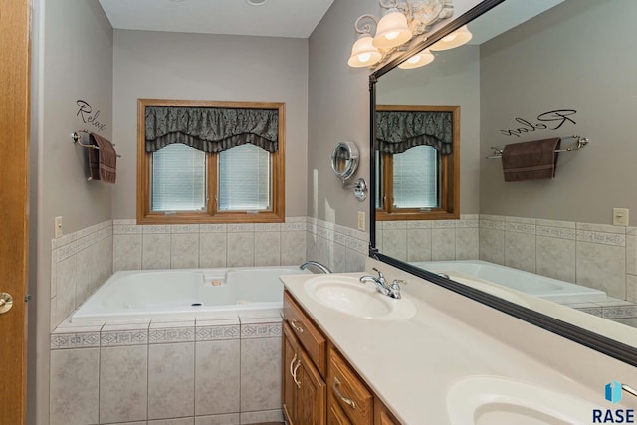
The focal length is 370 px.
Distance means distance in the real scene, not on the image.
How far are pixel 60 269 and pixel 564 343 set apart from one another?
235 centimetres

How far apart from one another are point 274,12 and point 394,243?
2.20 m

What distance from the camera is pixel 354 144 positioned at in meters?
2.31

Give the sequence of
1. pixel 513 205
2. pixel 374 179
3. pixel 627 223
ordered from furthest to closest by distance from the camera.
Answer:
1. pixel 374 179
2. pixel 513 205
3. pixel 627 223

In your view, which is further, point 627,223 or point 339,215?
point 339,215

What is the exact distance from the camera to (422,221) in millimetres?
1703

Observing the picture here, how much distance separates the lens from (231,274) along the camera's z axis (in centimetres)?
327

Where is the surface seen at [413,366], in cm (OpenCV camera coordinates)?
(25, 41, 97)

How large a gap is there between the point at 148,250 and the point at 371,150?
2298 mm

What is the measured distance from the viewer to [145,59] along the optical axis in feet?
10.7

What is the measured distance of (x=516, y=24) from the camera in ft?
3.71

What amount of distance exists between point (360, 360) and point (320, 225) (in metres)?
2.12

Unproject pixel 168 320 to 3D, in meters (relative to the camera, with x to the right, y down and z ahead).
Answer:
(-0.87, 0.63, 2.15)

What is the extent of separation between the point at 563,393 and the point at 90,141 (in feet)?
9.14

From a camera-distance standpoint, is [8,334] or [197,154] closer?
[8,334]

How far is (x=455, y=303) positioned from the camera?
135 cm

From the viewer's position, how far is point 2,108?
1.37 metres

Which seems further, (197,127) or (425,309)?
(197,127)

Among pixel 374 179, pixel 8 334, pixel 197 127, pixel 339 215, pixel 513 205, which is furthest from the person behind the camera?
pixel 197 127

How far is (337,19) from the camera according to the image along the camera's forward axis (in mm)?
2670

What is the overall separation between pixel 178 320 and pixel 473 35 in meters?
2.05

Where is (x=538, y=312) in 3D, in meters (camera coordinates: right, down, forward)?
(0.61, 0.27, 1.01)

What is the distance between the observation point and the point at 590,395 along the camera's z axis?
829 mm
